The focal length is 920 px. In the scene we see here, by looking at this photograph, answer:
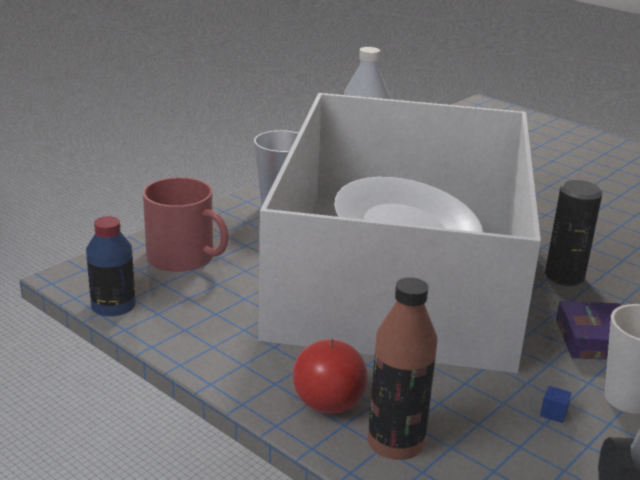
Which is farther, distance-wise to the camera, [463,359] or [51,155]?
[51,155]

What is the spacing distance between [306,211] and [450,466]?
0.515m

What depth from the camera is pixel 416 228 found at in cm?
97.3

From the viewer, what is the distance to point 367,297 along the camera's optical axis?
1.022m

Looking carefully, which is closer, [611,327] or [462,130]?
[611,327]

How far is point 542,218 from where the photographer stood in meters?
1.390

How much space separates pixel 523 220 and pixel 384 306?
217 millimetres

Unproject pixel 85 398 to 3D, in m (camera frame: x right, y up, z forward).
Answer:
(-0.514, -0.348, 2.007)

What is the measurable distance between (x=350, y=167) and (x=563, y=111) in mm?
2616

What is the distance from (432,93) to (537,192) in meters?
2.506

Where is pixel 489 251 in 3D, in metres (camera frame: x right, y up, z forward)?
(0.180, -0.012, 0.972)

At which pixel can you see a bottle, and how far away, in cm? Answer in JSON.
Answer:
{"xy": [403, 374], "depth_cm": 85.2}

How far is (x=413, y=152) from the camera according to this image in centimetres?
135.6

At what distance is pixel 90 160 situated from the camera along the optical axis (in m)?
3.144

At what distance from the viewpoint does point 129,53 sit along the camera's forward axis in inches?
166.99

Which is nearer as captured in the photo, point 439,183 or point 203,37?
point 439,183

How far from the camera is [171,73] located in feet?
13.153

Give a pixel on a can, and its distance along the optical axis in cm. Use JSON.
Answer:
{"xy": [573, 232], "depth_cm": 117.3}

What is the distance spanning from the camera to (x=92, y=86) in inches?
150.26
